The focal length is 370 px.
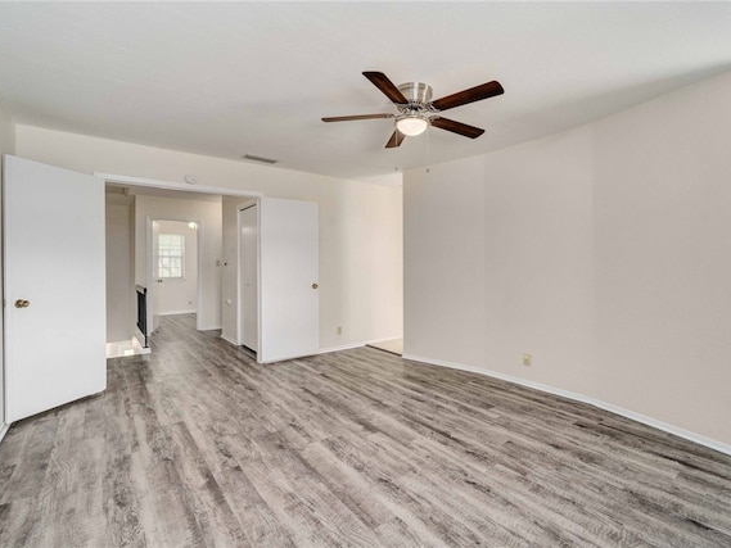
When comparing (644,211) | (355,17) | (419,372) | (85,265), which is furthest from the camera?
(419,372)

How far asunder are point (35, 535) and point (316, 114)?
3.10m

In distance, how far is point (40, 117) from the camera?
10.7ft

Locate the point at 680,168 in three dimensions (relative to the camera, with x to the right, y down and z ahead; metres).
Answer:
(2.33, -0.78, 2.61)

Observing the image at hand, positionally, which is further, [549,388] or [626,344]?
[549,388]

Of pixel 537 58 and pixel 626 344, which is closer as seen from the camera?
pixel 537 58

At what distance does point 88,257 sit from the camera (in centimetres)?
357

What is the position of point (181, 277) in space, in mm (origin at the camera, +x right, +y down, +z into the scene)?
(-4596, 98, 9455)

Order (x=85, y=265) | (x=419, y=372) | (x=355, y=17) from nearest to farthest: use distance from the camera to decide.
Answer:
(x=355, y=17) < (x=85, y=265) < (x=419, y=372)

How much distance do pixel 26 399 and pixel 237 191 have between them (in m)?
2.80

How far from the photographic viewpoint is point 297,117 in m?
3.18

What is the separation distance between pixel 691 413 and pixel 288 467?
2.84 metres

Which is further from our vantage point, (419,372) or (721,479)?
(419,372)

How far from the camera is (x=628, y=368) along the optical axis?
2.93 m

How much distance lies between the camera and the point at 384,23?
1916 millimetres

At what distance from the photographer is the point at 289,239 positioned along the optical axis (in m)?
4.95

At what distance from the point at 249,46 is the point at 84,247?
2611mm

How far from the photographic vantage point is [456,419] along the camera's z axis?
2.98 meters

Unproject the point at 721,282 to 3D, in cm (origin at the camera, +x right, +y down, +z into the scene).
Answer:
(243, 6, 239)

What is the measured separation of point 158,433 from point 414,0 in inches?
128

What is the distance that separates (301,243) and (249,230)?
0.82 meters

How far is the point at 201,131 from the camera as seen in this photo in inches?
139

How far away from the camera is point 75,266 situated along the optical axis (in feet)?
11.4
